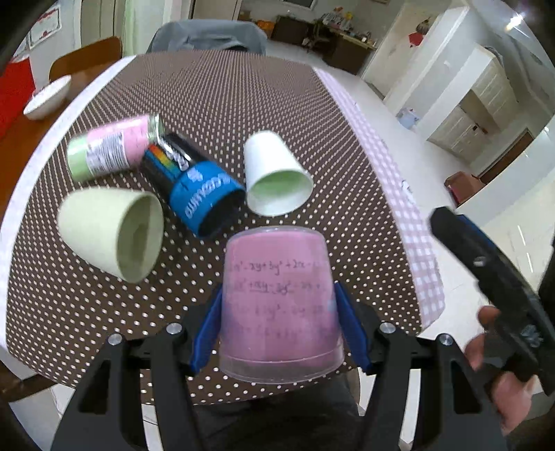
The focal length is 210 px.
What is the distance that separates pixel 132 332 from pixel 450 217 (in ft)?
0.826

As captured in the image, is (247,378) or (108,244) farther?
(108,244)

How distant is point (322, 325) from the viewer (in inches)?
3.37

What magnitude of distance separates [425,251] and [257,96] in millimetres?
422

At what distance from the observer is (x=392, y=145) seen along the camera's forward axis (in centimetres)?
194.5

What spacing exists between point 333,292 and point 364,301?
0.509ft

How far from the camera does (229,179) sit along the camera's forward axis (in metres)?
0.183

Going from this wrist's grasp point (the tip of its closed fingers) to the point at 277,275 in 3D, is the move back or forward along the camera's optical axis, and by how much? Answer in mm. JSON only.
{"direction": "back", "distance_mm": 44}

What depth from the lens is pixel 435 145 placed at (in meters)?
2.594

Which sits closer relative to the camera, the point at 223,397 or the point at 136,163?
the point at 223,397

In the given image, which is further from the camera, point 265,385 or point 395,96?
point 395,96

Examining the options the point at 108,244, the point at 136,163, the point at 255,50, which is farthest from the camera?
the point at 255,50

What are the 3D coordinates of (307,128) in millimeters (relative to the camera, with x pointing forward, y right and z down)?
(349, 51, -186)

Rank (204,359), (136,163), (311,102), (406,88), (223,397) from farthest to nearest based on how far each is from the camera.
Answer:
(406,88) > (311,102) > (136,163) > (223,397) > (204,359)

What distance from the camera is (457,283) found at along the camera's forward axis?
1.292 m

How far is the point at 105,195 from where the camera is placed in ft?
0.420

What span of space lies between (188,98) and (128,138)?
202 mm

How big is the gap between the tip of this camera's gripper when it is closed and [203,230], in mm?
97

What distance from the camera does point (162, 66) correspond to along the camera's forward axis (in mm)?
365

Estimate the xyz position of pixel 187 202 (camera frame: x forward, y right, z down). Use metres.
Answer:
(0.168, -0.077, -0.025)

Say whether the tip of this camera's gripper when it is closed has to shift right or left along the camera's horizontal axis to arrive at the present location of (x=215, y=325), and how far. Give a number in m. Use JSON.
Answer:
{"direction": "left", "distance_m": 0.029}

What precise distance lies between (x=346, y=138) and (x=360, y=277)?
271 millimetres

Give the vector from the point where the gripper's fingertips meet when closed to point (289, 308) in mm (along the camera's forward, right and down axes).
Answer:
(-49, 5, -5)

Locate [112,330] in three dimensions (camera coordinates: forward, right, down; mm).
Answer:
(140, -156, 92)

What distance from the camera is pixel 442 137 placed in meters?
2.471

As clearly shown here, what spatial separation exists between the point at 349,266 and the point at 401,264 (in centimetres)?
9.2

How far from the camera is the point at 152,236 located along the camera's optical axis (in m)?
0.188
